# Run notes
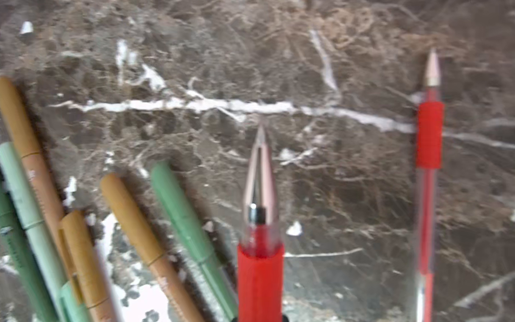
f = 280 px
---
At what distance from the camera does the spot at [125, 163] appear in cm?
About 18.7 centimetres from the camera.
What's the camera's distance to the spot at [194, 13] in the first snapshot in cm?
16.9 centimetres from the camera.
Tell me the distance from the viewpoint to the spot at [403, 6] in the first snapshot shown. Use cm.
About 14.2 centimetres from the camera.
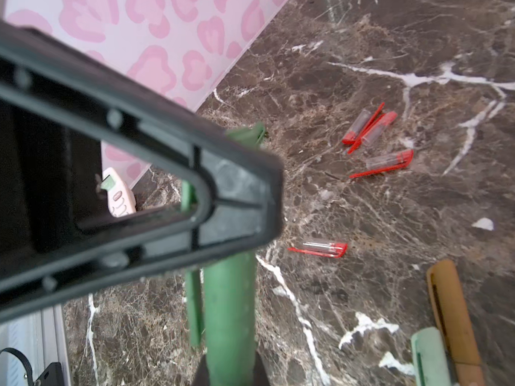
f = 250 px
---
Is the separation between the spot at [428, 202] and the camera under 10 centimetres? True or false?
false
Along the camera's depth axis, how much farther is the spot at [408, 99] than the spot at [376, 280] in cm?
Just about 5.6 centimetres.
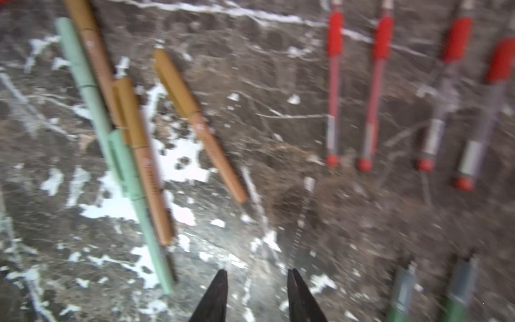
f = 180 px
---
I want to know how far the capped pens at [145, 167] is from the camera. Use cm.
It's 15.2 centimetres away.
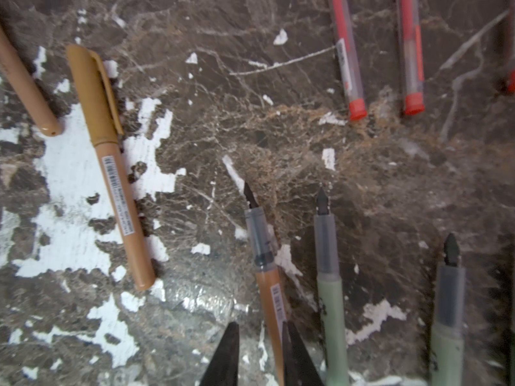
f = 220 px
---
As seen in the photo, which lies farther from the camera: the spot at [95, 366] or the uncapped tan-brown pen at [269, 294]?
The spot at [95, 366] is farther.
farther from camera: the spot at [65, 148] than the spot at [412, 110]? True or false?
true
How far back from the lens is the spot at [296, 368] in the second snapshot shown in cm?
20.4 centimetres, roughly.
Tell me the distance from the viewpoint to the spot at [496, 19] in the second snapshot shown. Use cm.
It's roughly 26.5 centimetres from the lens.
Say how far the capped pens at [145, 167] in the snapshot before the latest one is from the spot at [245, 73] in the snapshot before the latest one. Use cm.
Estimated: 11.4 centimetres.
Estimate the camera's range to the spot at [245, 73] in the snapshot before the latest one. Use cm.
15.7 centimetres or so.
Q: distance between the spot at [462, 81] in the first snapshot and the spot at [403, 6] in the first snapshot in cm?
About 4.5 centimetres.
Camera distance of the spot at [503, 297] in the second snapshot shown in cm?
The depth is 17.9 centimetres.
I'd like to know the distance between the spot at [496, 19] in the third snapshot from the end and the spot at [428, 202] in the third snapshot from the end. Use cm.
Approximately 18.0 centimetres.
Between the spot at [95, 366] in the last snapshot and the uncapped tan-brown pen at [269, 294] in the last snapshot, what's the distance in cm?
About 12.0 centimetres, straight-line.
